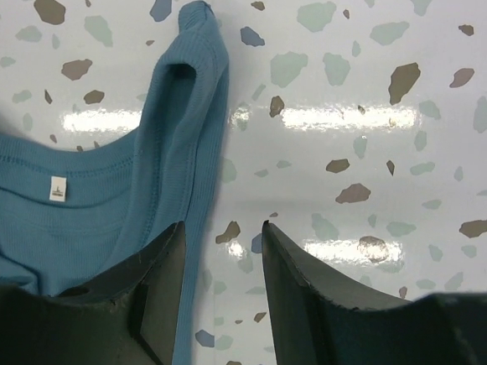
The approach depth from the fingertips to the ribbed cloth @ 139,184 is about 5 cm.
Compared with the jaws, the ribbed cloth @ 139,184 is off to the left.
